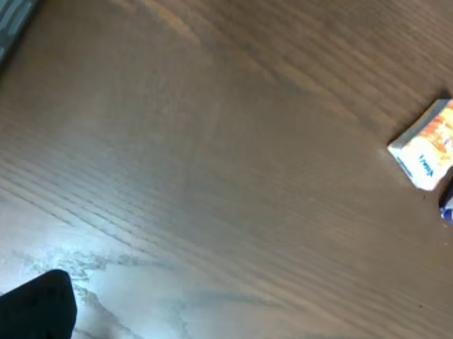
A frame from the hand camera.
Compute the distance along the gripper's forward axis from the finger tips to the orange snack packet.
Answer:
Approximately 27.7 cm.
Exercise: find the lateral displacement from the fingertips to the orange snack packet.
Answer:
Should be 15.2 cm to the right.
